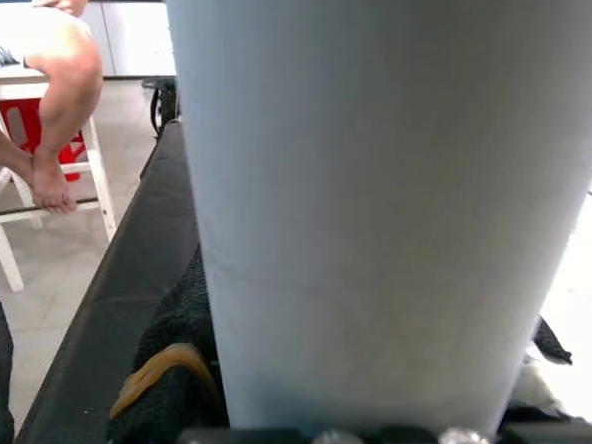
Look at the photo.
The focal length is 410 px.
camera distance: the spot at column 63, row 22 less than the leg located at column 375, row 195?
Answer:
nope
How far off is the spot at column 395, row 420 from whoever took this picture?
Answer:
67 millimetres
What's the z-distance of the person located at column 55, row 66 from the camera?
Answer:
893 millimetres
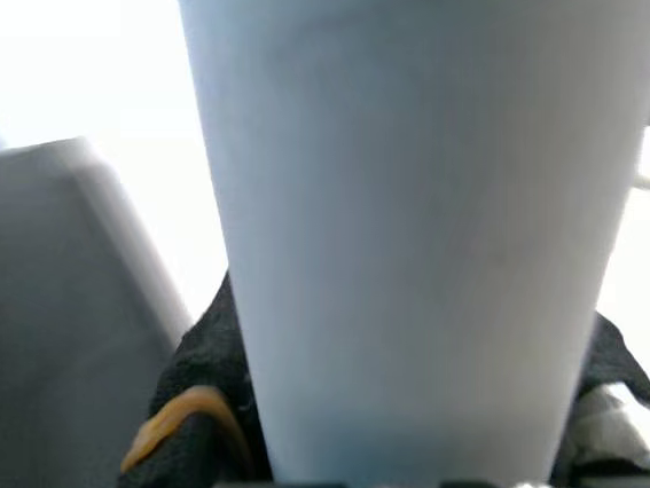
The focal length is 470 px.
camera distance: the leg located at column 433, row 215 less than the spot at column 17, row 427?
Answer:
yep
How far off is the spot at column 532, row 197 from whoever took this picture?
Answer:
51 millimetres
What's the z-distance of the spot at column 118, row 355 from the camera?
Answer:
207 millimetres
